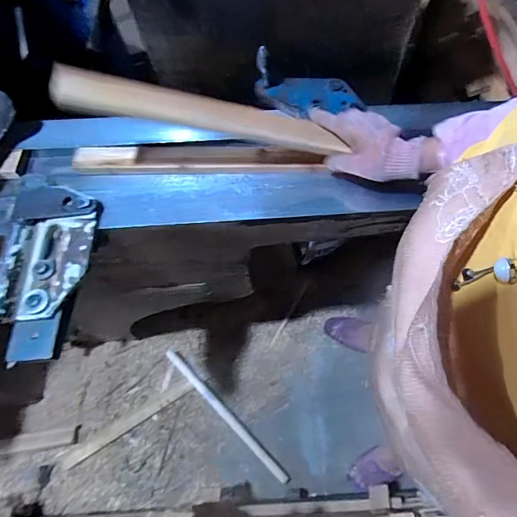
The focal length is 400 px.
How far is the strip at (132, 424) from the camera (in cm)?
114.7
